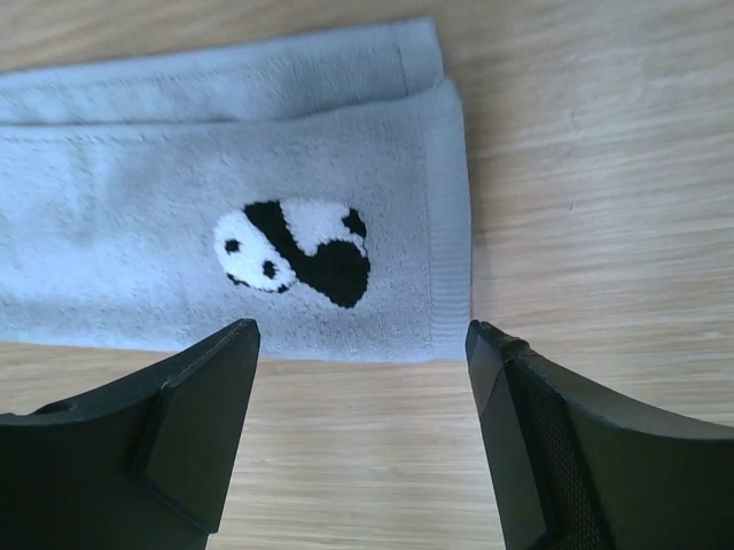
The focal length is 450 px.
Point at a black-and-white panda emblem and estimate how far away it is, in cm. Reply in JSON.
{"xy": [273, 245], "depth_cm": 18.6}
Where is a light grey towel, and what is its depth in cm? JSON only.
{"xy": [322, 71], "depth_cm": 16.0}
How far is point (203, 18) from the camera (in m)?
0.16
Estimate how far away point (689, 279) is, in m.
0.17
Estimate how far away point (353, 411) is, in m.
0.23
